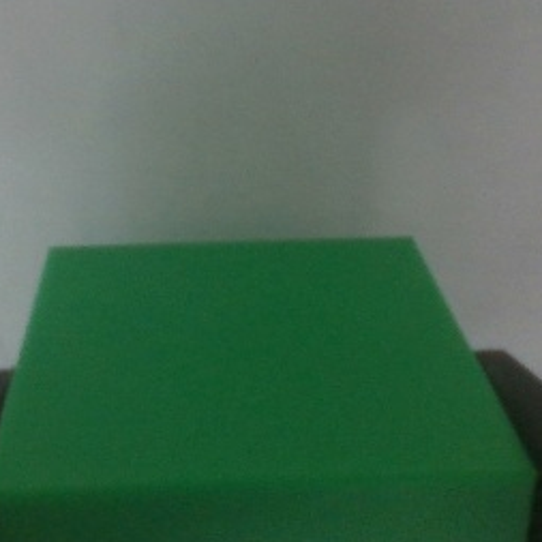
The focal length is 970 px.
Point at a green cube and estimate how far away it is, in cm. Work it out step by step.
Position in the image: (256, 433)
Endpoints: (5, 409), (502, 409)
Size in the image = 502 - 5 = 497 px
True size ~ 5.2 cm
Depth = focal length * true size / size in the image = 970 * 5.2 / 497 = 10.1 cm
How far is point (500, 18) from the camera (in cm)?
13.7
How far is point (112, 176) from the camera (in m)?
0.142
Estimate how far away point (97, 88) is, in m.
0.136
